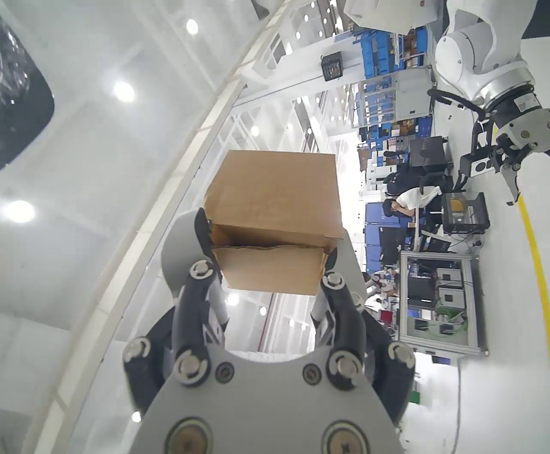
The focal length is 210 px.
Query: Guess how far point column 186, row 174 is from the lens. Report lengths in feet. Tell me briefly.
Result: I'd estimate 18.5 feet.
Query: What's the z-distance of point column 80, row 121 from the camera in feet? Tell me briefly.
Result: Approximately 13.5 feet.
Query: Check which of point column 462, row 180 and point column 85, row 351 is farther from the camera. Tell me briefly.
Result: Probably point column 85, row 351.
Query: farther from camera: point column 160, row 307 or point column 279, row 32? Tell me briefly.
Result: point column 279, row 32
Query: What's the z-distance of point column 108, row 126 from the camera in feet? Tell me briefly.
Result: Estimated at 14.8 feet.
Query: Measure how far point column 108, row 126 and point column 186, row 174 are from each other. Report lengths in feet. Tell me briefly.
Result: Around 6.6 feet.
